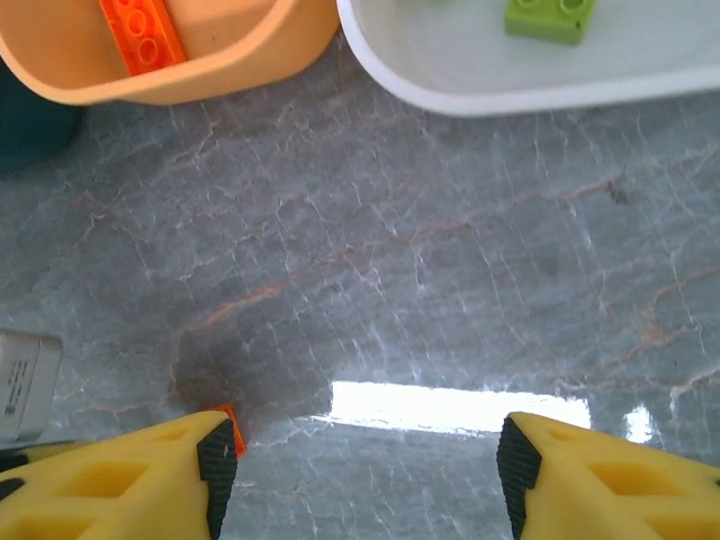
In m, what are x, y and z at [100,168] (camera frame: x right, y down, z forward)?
(-0.164, -0.061, 0.271)

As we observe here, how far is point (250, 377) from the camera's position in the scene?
26.1 cm

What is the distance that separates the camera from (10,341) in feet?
0.56

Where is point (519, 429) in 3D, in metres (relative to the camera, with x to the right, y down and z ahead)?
(0.029, 0.031, 0.082)

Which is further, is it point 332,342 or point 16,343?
point 332,342

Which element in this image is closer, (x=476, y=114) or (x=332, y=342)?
(x=476, y=114)

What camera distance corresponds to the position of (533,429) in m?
0.08

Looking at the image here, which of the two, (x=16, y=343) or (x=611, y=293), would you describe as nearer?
(x=16, y=343)

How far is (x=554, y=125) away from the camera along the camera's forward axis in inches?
7.59

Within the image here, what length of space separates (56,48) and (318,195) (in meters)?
0.15

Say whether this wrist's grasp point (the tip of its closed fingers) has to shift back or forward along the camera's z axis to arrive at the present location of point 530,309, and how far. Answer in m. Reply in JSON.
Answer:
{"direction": "forward", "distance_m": 0.114}

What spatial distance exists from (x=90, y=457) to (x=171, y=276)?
21.3 cm

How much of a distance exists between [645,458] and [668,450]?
16.8 cm

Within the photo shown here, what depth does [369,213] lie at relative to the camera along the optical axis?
0.735 ft

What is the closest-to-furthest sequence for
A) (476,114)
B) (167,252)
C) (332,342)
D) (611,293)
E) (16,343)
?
(476,114) → (16,343) → (611,293) → (332,342) → (167,252)

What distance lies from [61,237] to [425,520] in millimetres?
288

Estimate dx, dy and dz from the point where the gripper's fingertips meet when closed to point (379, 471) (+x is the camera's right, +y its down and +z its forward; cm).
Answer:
(0.8, 7.9, 15.1)

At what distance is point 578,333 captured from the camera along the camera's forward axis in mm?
202

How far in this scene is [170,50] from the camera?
0.23 m

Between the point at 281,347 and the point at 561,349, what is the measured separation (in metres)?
0.15

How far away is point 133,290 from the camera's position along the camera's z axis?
0.912ft

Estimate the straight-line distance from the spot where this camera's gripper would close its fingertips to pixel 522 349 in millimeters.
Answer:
140

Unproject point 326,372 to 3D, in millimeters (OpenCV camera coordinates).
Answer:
(-21, 59, 245)

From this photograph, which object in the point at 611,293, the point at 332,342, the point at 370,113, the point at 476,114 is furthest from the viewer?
the point at 332,342

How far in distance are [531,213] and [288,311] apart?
0.448 feet

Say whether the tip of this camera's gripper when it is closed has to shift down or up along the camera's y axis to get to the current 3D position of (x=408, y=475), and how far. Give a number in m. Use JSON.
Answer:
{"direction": "down", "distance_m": 0.079}

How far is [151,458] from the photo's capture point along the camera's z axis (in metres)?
0.07
